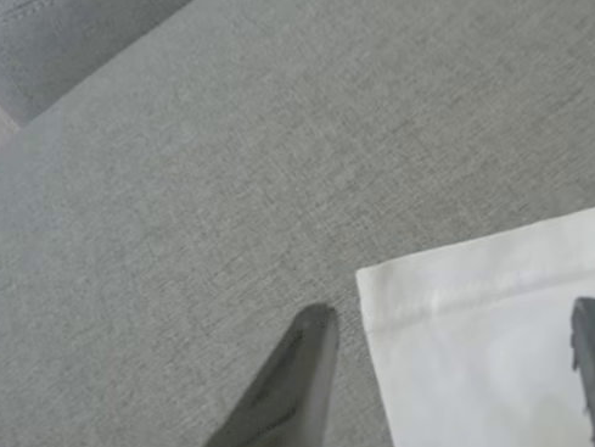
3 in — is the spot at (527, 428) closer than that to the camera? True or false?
False
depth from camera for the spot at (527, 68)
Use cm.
Approx. 17.3 cm
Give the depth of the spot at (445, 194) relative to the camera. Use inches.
Approx. 6.7 in
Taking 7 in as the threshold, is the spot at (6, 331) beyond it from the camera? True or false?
True
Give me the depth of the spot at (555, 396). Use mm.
Approx. 134 mm
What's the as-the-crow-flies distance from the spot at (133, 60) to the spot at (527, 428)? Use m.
Approx. 0.221 m
